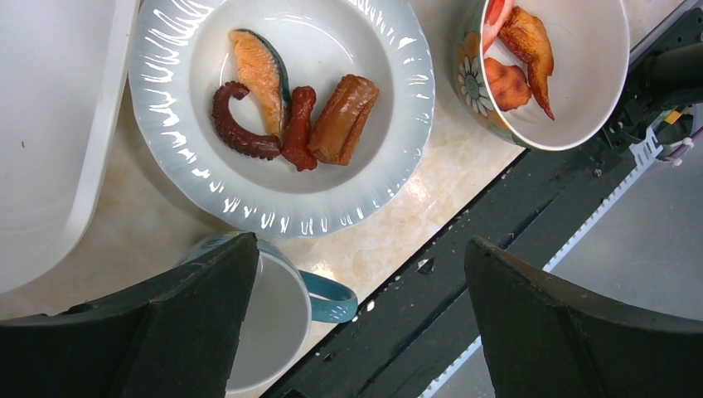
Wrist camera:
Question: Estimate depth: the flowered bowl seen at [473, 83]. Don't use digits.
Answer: two hundred sixty-six millimetres

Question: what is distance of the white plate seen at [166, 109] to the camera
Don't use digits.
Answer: two hundred twenty-six millimetres

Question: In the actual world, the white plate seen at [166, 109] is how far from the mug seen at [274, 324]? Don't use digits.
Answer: one hundred fifty millimetres

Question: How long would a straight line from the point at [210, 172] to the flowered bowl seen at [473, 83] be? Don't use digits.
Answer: one hundred ninety-nine millimetres

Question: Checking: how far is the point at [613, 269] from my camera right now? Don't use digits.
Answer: four hundred thirty millimetres

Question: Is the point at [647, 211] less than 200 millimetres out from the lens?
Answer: no

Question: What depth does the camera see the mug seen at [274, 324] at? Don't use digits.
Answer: two hundred eight millimetres

